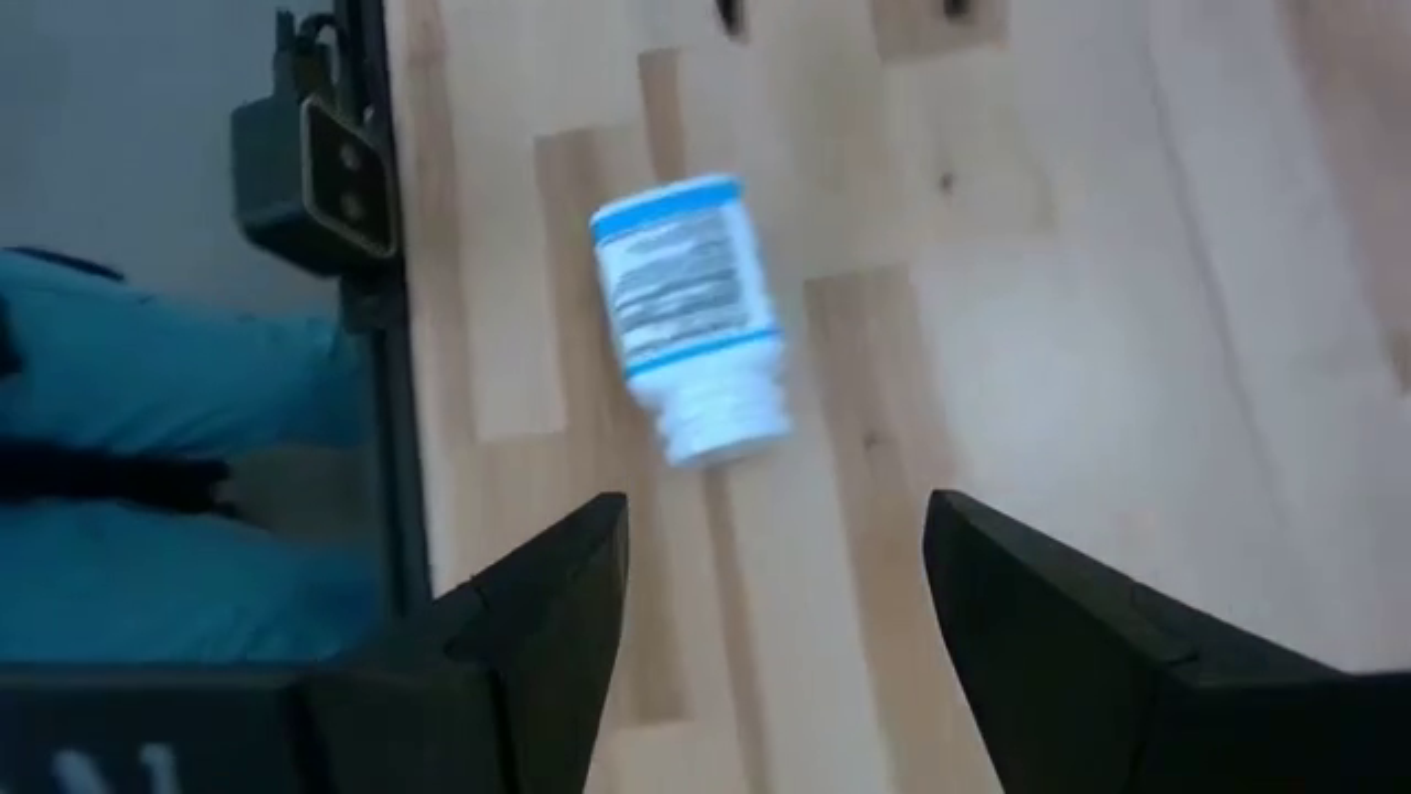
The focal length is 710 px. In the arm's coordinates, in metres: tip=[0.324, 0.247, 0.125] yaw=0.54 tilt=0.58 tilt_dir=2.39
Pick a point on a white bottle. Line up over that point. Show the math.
White bottle: pixel (697, 338)
Going straight down, the gripper lands at: (816, 537)
Error right in the picture ~ -0.031 m
Error up in the picture ~ 0.056 m
Picture right, in the arm's axes = (cos(yaw), sin(yaw)) = (cos(0.54), sin(0.54)) = (0.858, 0.514)
Picture up, in the arm's axes = (-sin(yaw), cos(yaw)) = (-0.514, 0.858)
Move = error right * picture right + error up * picture up = -0.031 * (0.858, 0.514) + 0.056 * (-0.514, 0.858) = (-0.055, 0.032) m
New position = tip + move = (0.324, 0.247) + (-0.055, 0.032) = (0.269, 0.279) m
Distance to move = sqrt((-0.055)**2 + 0.032**2) = 0.064 m
Lined up before the move (within 0.02 m)? 0.064 >= 0.02, so no
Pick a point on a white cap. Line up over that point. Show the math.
White cap: pixel (722, 417)
Going straight down, the gripper lands at: (816, 537)
Error right in the picture ~ -0.025 m
Error up in the picture ~ 0.032 m
Picture right, in the arm's axes = (cos(yaw), sin(yaw)) = (cos(0.54), sin(0.54)) = (0.858, 0.514)
Picture up, in the arm's axes = (-sin(yaw), cos(yaw)) = (-0.514, 0.858)
Move = error right * picture right + error up * picture up = -0.025 * (0.858, 0.514) + 0.032 * (-0.514, 0.858) = (-0.038, 0.015) m
New position = tip + move = (0.324, 0.247) + (-0.038, 0.015) = (0.286, 0.262) m
Distance to move = sqrt((-0.038)**2 + 0.015**2) = 0.041 m
Lined up before the move (within 0.02 m)? 0.041 >= 0.02, so no
